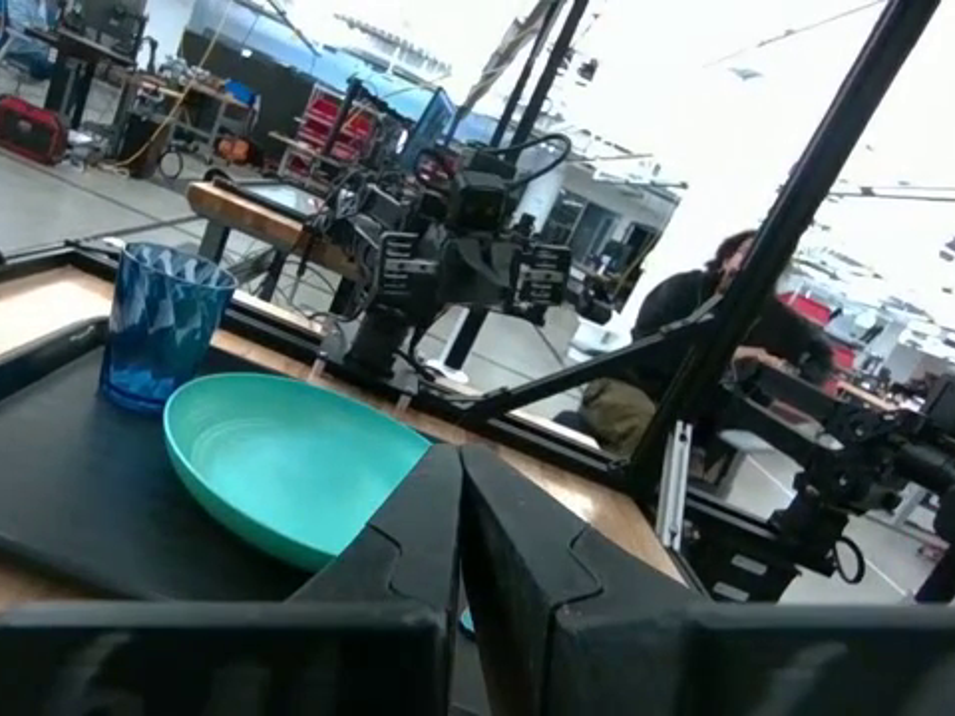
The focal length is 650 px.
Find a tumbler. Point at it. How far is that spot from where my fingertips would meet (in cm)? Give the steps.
Where the fingertips would meet: at (464, 476), depth ~ 11.0 cm
Tumbler: at (172, 291), depth ~ 46.2 cm
Ahead = object depth - fingertip depth = 46.2 - 11.0 = 35.2 cm
Right of the fingertips ~ -17.7 cm
Down from the fingertips ~ -7.1 cm
Straight-line distance = sqrt(ahead**2 + right**2 + down**2) = sqrt(35.2**2 + (-17.7)**2 + (-7.1)**2) = 40.0 cm
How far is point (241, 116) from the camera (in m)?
5.08
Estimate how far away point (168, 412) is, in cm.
42.1
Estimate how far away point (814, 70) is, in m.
4.32
